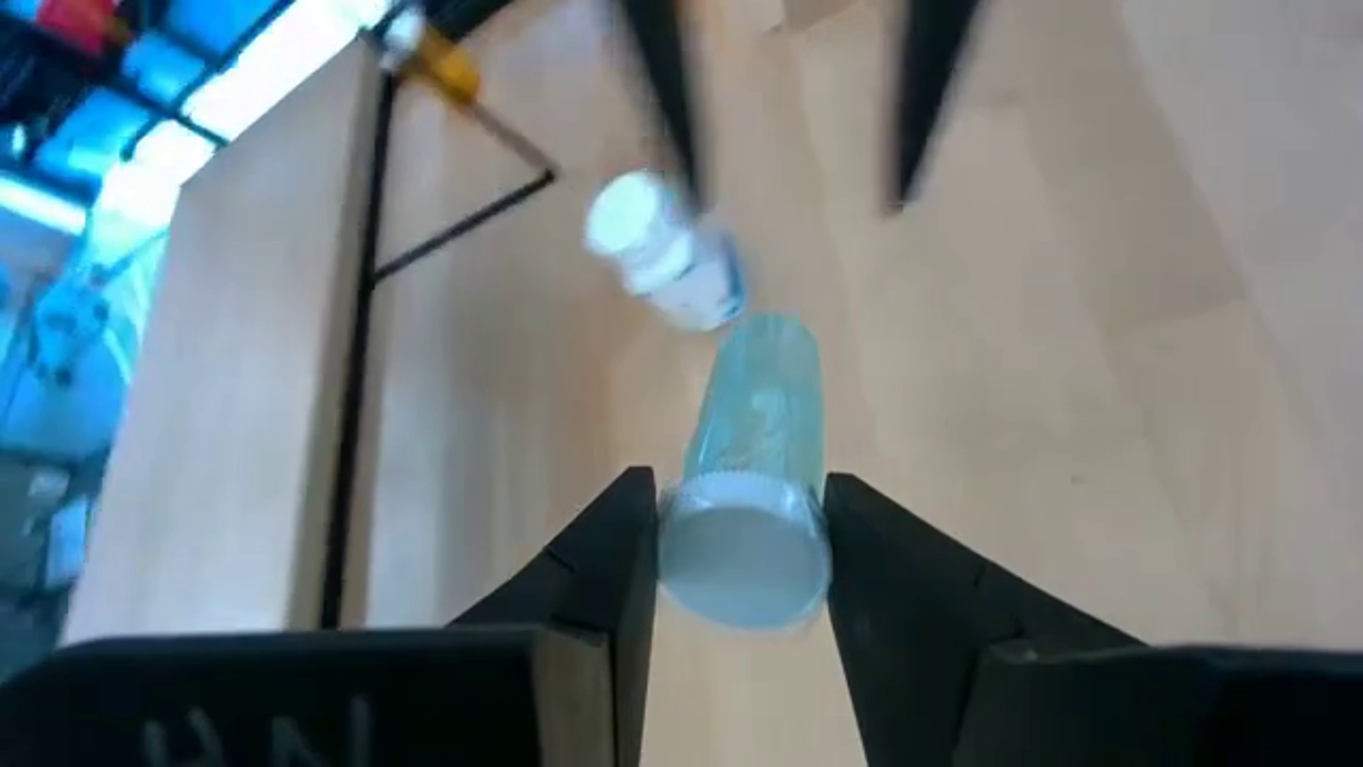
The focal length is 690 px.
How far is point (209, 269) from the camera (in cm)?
38.1
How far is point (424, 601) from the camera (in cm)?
42.5
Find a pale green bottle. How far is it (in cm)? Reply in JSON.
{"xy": [750, 457], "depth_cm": 10.0}
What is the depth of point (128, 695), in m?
0.035
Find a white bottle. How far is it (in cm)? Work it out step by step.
Pixel: (665, 254)
Opposite edges: (630, 291), (697, 225)
Size in pixels = sqrt((697 - 630)**2 + (291 - 225)**2) = 94 px
True size ~ 4.3 cm
Depth = focal length * true size / size in pixels = 690 * 4.3 / 94 = 31.6 cm
